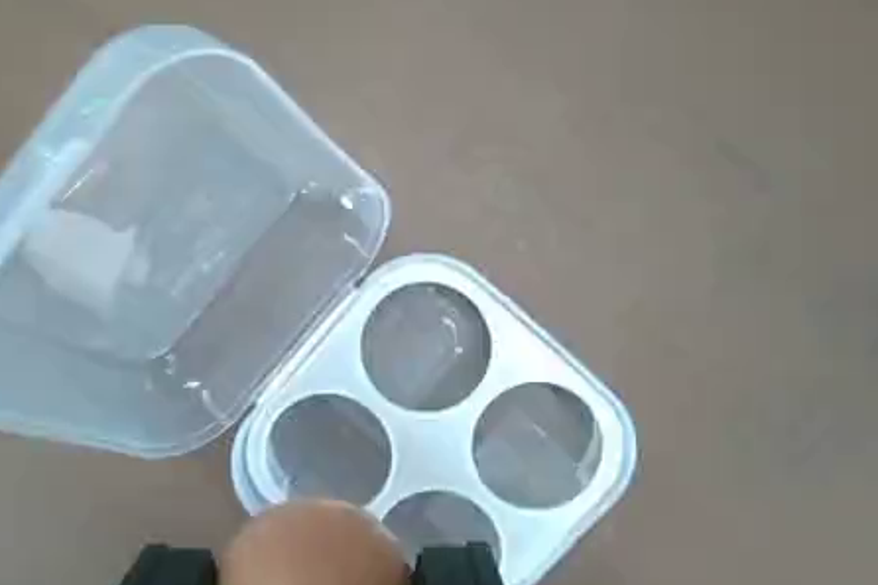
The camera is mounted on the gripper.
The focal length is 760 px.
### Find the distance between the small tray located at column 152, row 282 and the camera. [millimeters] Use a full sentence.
In camera coordinates, the small tray located at column 152, row 282 has a depth of 217 mm.

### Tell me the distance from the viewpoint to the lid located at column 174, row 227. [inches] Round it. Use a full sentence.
Relative to the camera, the lid located at column 174, row 227 sits at a depth of 8 in.

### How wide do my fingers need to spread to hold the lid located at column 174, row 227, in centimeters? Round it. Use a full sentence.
The breadth of the lid located at column 174, row 227 is about 10 cm.

